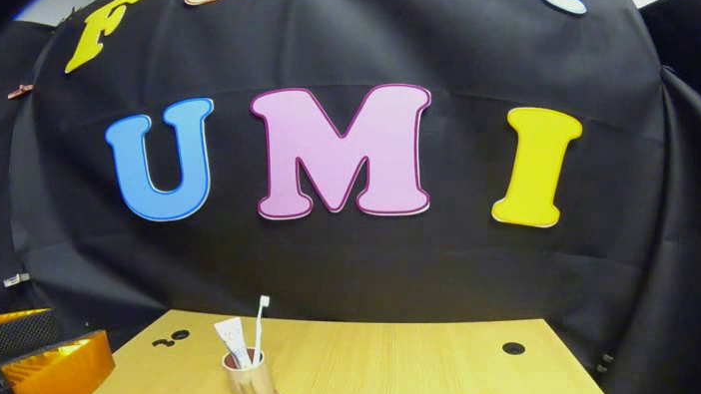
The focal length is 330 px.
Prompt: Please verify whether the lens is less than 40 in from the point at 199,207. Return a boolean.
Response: True

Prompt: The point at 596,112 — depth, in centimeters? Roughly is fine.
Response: Close to 55 cm.

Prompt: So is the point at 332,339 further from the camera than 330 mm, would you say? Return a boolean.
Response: True

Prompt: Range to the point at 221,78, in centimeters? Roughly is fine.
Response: 63 cm.

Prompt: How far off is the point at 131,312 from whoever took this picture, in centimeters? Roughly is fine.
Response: Roughly 81 cm.

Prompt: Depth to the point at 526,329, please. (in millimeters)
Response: It's roughly 672 mm from the lens.

